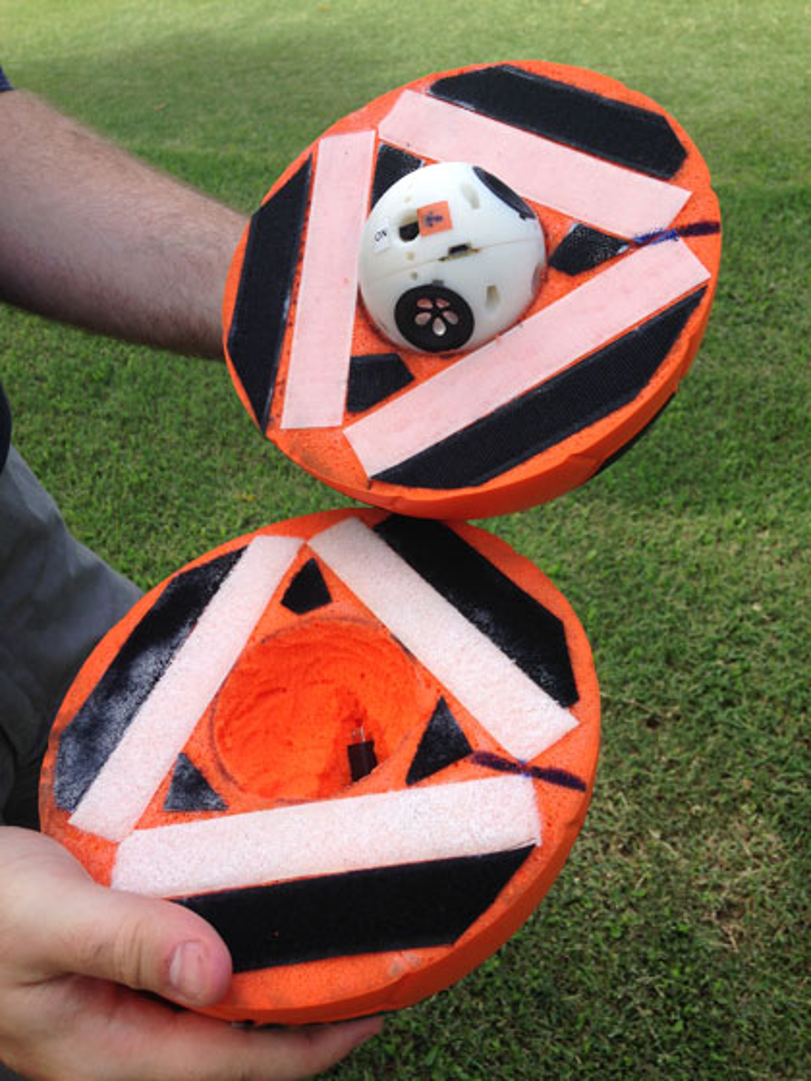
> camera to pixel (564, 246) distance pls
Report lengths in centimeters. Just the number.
50.6
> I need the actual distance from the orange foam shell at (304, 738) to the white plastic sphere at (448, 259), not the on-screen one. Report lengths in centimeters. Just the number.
18.4
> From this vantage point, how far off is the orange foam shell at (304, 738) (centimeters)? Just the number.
51.5
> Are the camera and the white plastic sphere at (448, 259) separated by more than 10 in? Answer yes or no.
Yes
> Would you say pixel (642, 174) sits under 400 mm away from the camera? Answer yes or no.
No
